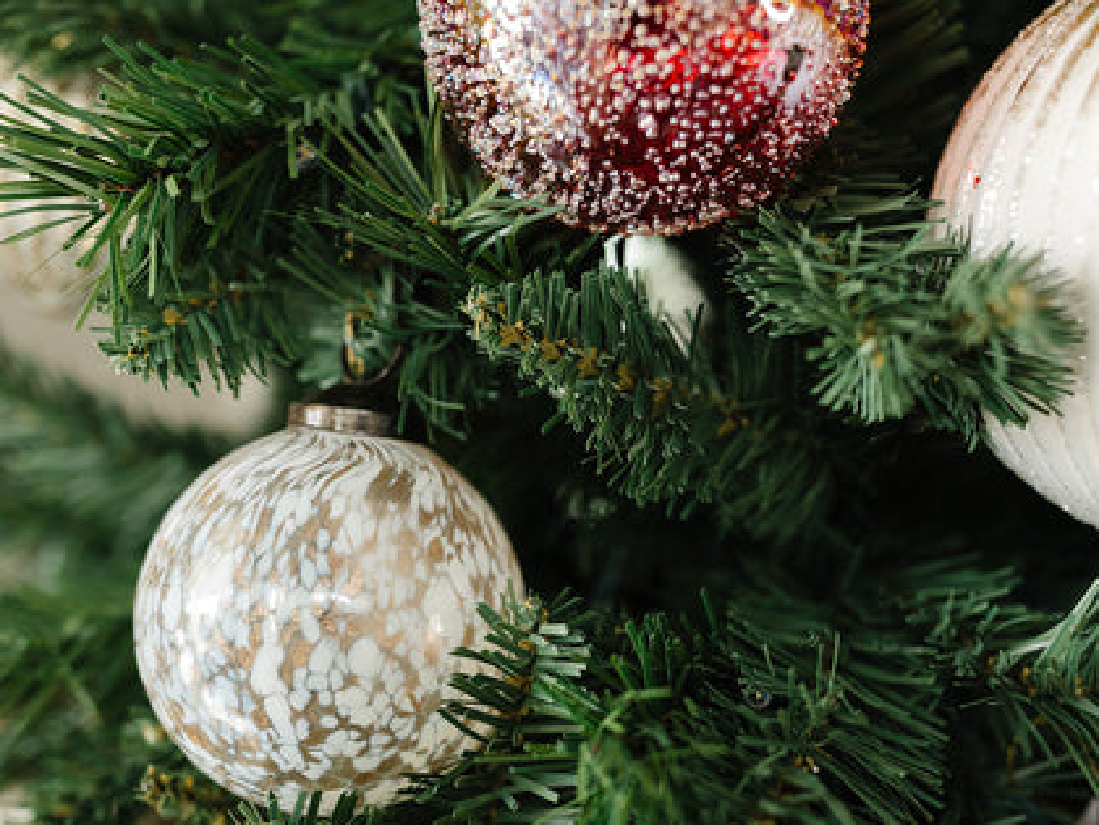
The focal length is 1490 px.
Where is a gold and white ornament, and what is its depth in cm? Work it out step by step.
Location: (320, 608)
Opposite edges: (226, 787), (404, 441)
Size in the image = √((404 - 226)² + (787 - 441)²) = 389 px
Real size ≈ 7.7 cm
Depth = focal length · real size / size in the image = 1490 · 7.7 / 389 = 29.5 cm
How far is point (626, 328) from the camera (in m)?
0.298
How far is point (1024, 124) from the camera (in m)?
0.271
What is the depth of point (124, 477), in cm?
52.3
